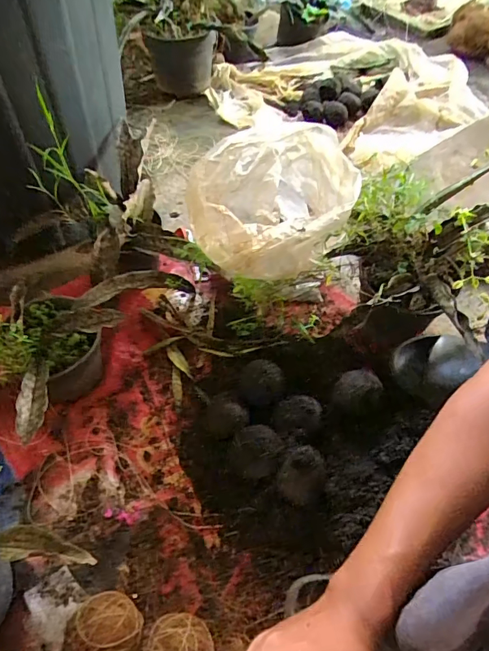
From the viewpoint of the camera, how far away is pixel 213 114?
1.17m

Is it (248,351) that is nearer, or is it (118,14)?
(248,351)

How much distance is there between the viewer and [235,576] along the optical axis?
1.699 ft

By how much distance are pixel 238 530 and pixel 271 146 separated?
475 mm

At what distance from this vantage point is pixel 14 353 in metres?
0.54

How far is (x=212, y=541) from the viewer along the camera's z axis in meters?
0.54

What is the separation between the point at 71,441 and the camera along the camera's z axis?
1.991 ft

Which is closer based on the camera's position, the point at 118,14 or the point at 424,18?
the point at 118,14

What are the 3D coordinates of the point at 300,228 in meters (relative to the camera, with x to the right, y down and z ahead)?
(0.074, -0.129, 0.600)

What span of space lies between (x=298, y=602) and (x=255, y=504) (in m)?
0.12

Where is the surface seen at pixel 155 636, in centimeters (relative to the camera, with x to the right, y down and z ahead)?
(-8.5, 29.8, 43.3)

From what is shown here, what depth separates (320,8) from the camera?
1352mm

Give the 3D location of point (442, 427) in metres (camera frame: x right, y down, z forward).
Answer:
(0.165, 0.086, 0.378)

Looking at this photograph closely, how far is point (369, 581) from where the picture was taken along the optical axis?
341mm

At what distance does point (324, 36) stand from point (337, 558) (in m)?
1.43

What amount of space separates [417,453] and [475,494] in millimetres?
53

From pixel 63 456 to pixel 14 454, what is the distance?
0.06m

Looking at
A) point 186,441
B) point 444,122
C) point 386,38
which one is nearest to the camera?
point 186,441

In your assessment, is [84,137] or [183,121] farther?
[183,121]

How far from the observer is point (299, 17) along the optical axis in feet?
4.32

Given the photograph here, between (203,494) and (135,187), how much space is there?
0.50 meters

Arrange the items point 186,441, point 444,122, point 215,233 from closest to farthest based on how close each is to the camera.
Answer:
point 215,233 → point 186,441 → point 444,122

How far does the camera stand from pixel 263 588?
1.680 ft
